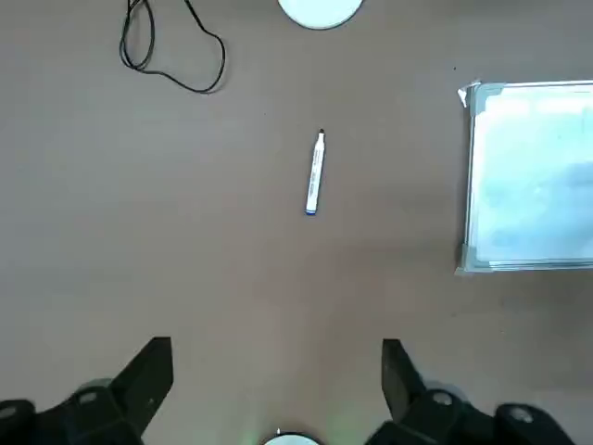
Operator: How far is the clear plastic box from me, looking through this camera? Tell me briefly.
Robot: 22.6 inches or so.
